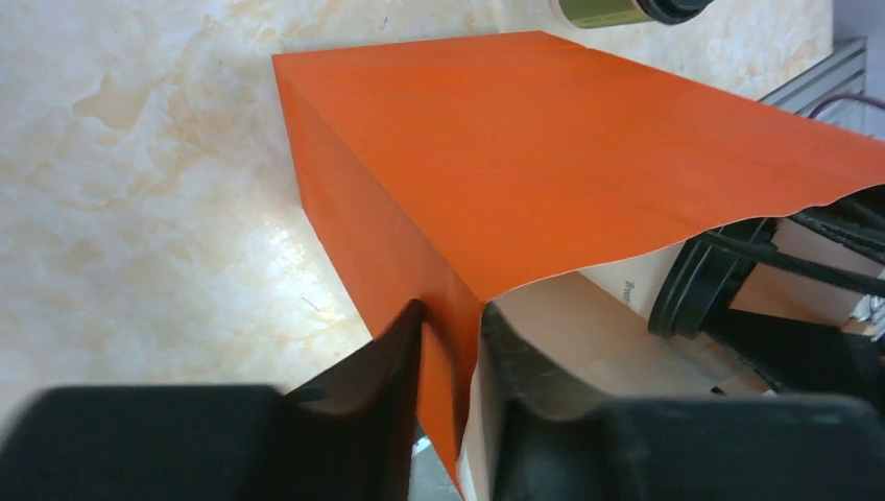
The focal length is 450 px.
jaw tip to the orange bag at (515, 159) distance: 2 in.
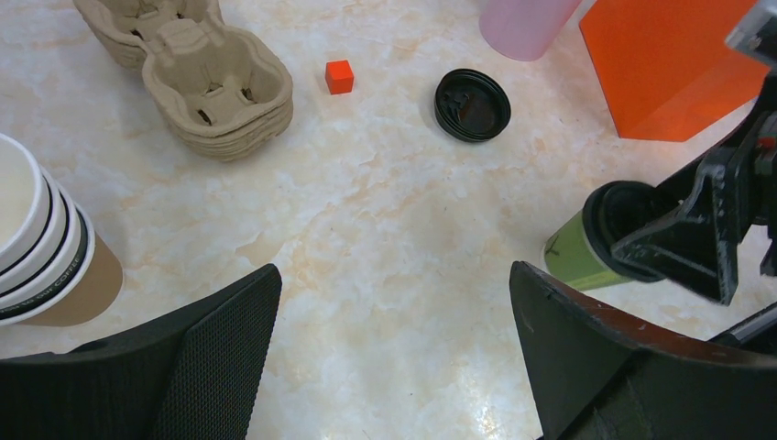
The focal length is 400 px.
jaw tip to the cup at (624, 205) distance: 10 in.
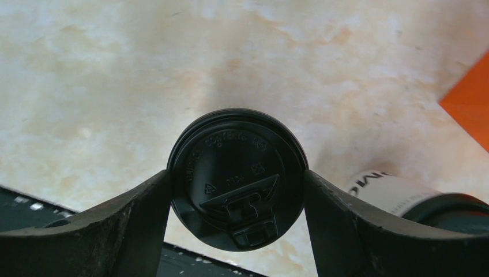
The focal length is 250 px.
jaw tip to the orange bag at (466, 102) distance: 9 in.
